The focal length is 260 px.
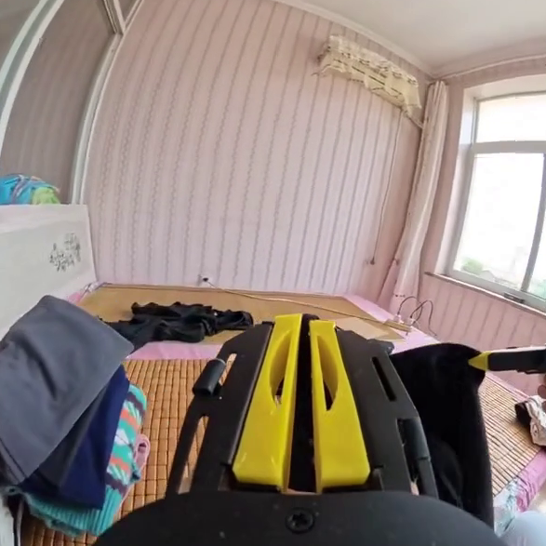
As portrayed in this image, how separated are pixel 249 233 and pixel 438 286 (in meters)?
1.844

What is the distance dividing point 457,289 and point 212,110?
2.549m

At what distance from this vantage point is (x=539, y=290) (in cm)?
144.4

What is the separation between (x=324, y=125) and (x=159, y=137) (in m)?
1.294

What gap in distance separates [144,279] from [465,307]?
2712 mm

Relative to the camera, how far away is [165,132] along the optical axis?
1.677 metres

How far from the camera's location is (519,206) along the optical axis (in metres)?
1.656

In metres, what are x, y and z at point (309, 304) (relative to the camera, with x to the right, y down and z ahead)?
(0.280, 0.243, 2.000)

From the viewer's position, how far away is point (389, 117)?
7.118 ft

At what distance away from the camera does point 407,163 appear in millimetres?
2357

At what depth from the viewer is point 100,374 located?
1.304 ft

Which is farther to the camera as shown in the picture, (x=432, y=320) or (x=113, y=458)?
(x=432, y=320)

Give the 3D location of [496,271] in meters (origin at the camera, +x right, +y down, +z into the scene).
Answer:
(2.038, -0.099, 1.846)

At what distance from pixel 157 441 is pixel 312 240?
6.359ft

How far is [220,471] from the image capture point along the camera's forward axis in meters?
0.054

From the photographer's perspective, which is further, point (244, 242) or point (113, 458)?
point (244, 242)

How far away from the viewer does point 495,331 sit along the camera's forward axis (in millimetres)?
1612

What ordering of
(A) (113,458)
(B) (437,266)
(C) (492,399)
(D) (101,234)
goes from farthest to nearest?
(B) (437,266) → (D) (101,234) → (C) (492,399) → (A) (113,458)

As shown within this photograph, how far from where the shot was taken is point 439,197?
7.439ft

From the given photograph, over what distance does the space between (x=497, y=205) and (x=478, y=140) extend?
780 millimetres

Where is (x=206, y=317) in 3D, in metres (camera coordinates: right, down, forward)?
(-0.349, 0.225, 1.335)

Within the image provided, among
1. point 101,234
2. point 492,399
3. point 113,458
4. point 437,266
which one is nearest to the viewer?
point 113,458
